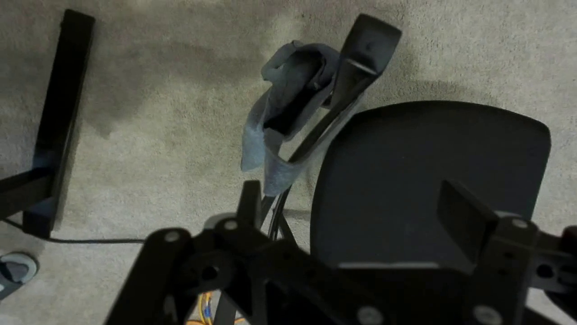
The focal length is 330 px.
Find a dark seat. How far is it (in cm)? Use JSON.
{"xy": [409, 145], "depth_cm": 63.0}
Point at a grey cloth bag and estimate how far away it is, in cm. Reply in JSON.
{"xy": [299, 70], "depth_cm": 60.3}
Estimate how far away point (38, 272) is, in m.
1.118
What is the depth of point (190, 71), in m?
1.030
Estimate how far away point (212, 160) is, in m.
1.078
